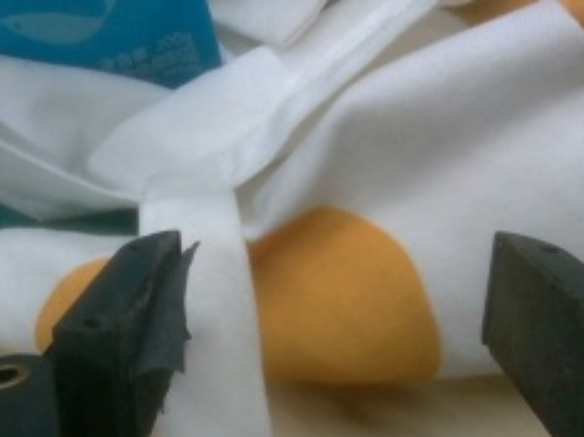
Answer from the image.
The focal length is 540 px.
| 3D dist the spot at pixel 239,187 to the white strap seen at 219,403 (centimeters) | 5.9 |
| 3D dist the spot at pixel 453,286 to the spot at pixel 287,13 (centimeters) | 10.7 |
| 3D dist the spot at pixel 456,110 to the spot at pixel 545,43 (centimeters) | 2.5 |
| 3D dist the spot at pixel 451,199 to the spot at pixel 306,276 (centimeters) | 4.0 |
